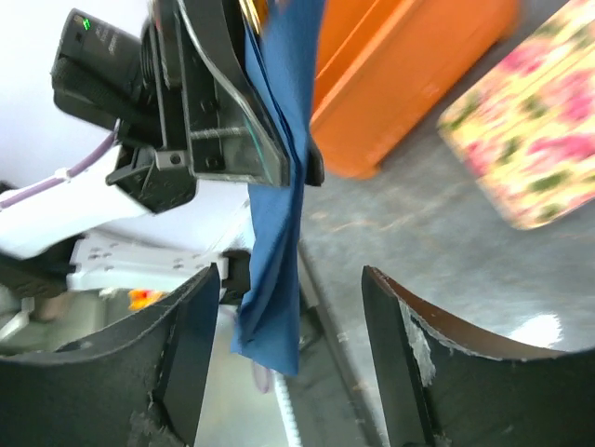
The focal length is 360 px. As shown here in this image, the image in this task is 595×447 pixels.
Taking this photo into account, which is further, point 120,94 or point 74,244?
point 74,244

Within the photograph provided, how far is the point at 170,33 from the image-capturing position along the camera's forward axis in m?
0.184

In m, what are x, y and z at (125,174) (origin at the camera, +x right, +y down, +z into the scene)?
(-0.146, -0.043, 0.311)

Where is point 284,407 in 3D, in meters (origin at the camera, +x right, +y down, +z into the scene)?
(-0.018, 0.284, 0.561)

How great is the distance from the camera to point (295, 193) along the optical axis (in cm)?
14.1

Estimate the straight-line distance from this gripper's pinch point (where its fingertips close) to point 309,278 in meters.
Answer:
0.473

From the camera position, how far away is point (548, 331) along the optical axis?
0.339 m

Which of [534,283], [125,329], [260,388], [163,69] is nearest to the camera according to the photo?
[125,329]

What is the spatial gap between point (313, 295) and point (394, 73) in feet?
1.144

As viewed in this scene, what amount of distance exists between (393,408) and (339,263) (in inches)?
18.55

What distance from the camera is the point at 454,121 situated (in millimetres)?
490

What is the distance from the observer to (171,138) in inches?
8.13

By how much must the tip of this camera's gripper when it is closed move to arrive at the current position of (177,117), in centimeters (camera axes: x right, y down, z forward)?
(-6.6, -8.2, 5.9)

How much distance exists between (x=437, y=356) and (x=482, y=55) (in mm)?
535

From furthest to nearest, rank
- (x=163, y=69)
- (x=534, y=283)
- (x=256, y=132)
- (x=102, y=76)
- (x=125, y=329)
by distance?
(x=534, y=283) → (x=102, y=76) → (x=163, y=69) → (x=256, y=132) → (x=125, y=329)

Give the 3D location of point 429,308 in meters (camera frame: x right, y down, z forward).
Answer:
(0.036, 0.023, 0.098)

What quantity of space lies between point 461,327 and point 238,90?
0.427 feet

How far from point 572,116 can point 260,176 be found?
39.0 cm

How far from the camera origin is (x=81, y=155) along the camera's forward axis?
680 millimetres

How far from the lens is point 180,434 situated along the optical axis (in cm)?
9.8

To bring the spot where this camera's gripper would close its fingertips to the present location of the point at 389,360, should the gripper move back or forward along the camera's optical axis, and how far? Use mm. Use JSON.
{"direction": "back", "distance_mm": 38}

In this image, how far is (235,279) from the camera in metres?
0.528

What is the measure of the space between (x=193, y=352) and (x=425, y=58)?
45.6 cm

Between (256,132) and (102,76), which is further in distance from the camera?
(102,76)

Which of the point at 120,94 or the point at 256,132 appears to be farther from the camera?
the point at 120,94

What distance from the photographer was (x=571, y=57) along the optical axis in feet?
1.315

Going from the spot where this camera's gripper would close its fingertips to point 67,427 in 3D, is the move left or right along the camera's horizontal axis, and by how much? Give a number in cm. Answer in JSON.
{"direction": "left", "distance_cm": 3.3}
